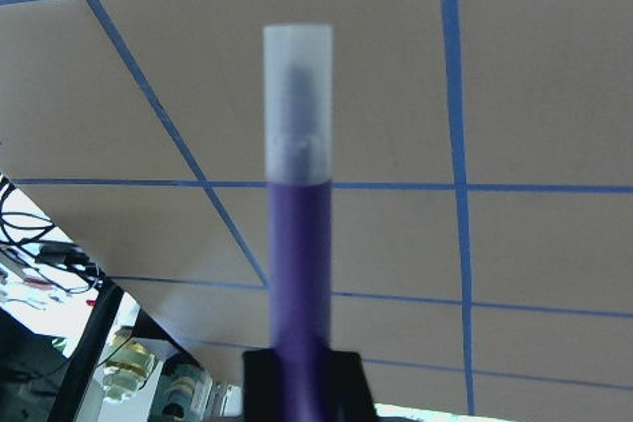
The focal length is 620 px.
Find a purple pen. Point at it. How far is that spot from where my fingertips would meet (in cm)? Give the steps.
Where the fingertips would meet: pixel (307, 382), depth ≈ 16.0 cm
Purple pen: pixel (297, 47), depth ≈ 13.7 cm
Ahead = object depth − fingertip depth = 13.7 − 16.0 = -2.3 cm
Right of the fingertips ≈ -0.4 cm
Down from the fingertips ≈ -8.3 cm
Straight-line distance = √(ahead² + right² + down²) = √((-2.3)² + (-0.4)² + (-8.3)²) = 8.6 cm
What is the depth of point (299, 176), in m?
0.140
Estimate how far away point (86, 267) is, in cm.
102.1
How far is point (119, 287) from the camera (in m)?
0.957
